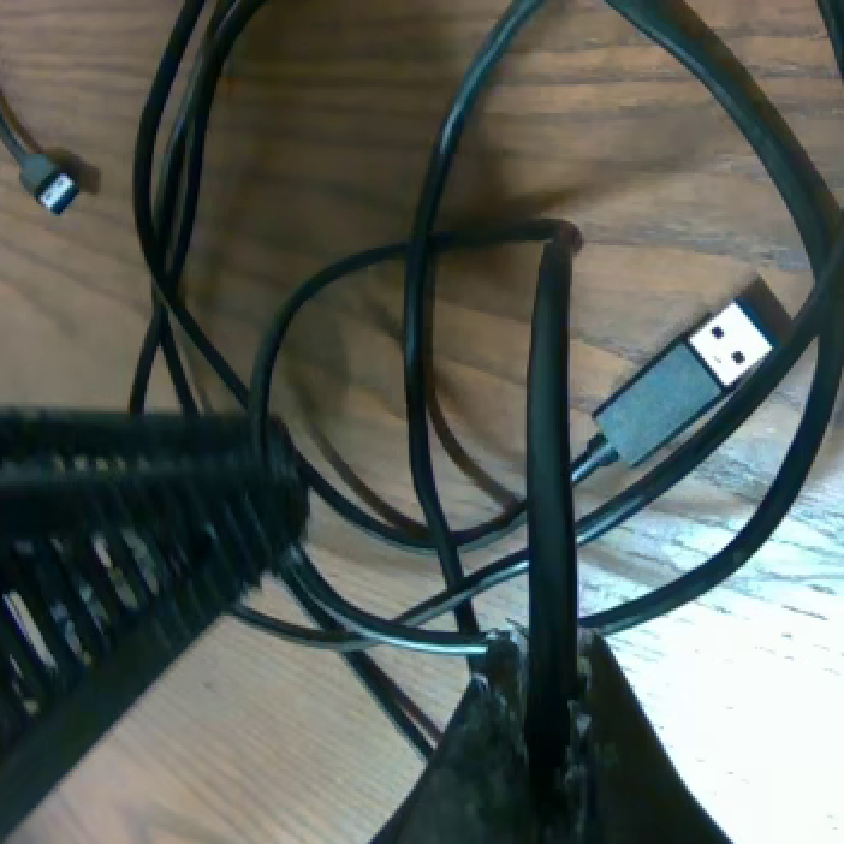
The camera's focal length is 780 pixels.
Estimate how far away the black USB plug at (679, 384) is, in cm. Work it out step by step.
Actual size ~ 4.0 cm
Edges: (612, 444), (760, 314)
Size in pixels = sqrt((760 - 612)**2 + (444 - 314)**2) = 197 px
Depth = focal length * actual size / size in pixels = 780 * 4.0 / 197 = 15.8 cm
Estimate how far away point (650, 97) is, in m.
0.152
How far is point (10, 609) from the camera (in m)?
0.124
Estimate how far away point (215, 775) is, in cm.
29.6
